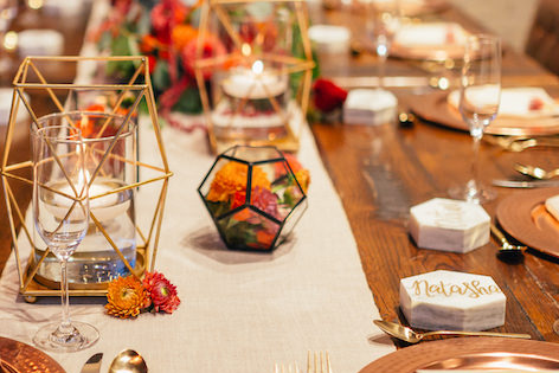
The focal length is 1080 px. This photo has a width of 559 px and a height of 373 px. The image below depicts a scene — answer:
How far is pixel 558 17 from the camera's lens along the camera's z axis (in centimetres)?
307

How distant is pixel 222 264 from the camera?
140cm

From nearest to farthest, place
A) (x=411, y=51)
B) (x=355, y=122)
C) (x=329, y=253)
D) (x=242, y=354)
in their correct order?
(x=242, y=354)
(x=329, y=253)
(x=355, y=122)
(x=411, y=51)

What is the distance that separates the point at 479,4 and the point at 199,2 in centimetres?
357

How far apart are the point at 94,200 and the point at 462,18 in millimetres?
1954

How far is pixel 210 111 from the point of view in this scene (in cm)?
204

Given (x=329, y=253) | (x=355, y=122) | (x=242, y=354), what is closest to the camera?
(x=242, y=354)

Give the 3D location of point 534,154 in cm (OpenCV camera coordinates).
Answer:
(43, -5, 190)

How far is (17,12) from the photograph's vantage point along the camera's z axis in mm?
3098

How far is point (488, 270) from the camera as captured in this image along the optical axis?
4.62ft

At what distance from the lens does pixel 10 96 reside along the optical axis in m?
2.05

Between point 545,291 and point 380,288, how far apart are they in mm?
197

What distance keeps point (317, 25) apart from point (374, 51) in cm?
29

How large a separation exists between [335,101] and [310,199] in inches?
16.8

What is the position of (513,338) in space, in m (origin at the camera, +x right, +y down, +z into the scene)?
(0.25, 0.16, 1.19)

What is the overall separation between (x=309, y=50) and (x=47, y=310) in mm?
914

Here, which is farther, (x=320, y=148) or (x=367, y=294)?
(x=320, y=148)

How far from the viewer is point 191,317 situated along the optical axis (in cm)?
124

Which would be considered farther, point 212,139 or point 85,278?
point 212,139

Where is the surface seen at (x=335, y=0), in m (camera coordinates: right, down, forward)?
(0.16, -0.55, 3.20)

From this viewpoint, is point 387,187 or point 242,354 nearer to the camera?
point 242,354

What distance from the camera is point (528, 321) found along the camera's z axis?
126cm

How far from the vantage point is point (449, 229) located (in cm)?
145
